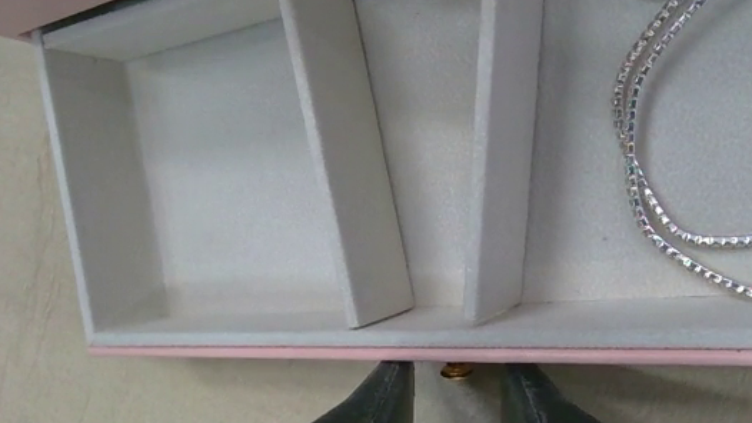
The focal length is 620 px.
Side of the pink jewelry box at <336, 152> with respect to the end effector: left or right?
=> Left.
Teleop check — nudging the hand 3 in forward, would it still be short of the pink jewelry box at <336, 152>? Return a boolean.
=> False
